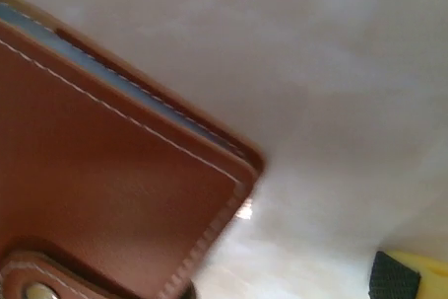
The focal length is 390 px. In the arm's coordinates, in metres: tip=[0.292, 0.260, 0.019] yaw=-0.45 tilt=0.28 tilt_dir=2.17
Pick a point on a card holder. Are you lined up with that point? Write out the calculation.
Card holder: pixel (65, 170)
Where the gripper would land: (184, 271)
Gap right in the picture ~ -0.022 m
Gap up in the picture ~ 0.029 m
Picture right, in the arm's axes = (cos(yaw), sin(yaw)) = (cos(-0.45), sin(-0.45)) = (0.900, -0.435)
Picture up, in the arm's axes = (-sin(yaw), cos(yaw)) = (0.435, 0.900)
Move = gap right * picture right + gap up * picture up = -0.022 * (0.900, -0.435) + 0.029 * (0.435, 0.900) = (-0.007, 0.036) m
New position = tip + move = (0.292, 0.260) + (-0.007, 0.036) = (0.285, 0.296) m
Length of the move = sqrt((-0.007)**2 + 0.036**2) = 0.037 m
Lined up (within 0.02 m)? 0.037 >= 0.02, so no
